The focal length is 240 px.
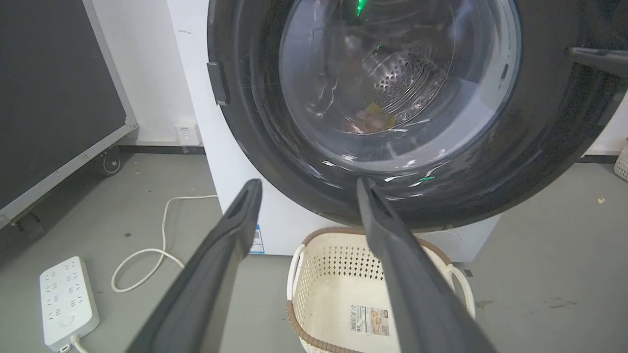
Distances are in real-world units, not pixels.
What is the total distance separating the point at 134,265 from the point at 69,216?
42.1cm

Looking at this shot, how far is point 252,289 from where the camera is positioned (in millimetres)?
577

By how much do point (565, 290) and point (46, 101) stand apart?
60.13 inches

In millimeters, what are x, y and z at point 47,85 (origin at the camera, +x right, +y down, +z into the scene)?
(-807, -262, 678)

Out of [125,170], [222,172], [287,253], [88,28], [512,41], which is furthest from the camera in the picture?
[125,170]

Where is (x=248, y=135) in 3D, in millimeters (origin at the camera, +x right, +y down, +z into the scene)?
(-107, -59, 398)

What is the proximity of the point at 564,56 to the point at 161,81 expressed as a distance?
116.9 centimetres

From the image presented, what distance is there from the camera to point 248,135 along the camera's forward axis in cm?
39.8

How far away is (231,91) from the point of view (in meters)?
0.36

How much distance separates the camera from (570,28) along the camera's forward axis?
0.27 metres

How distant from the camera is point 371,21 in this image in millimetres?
349

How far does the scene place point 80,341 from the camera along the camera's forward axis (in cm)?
48.1

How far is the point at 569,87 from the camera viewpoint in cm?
29.4

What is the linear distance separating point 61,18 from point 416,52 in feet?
3.44

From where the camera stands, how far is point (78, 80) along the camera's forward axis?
78.0 cm

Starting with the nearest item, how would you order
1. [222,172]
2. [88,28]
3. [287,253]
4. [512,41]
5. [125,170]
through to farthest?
[512,41]
[222,172]
[287,253]
[88,28]
[125,170]

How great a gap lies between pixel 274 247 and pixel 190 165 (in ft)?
2.21

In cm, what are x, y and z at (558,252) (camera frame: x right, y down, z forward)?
(69.4, 23.0, 64.0)

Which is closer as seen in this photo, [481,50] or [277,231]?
[481,50]

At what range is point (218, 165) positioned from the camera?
0.47 metres

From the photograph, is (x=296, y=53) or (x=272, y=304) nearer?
(x=296, y=53)

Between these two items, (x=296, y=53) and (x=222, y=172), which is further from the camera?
(x=222, y=172)

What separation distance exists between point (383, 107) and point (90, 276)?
0.85 metres
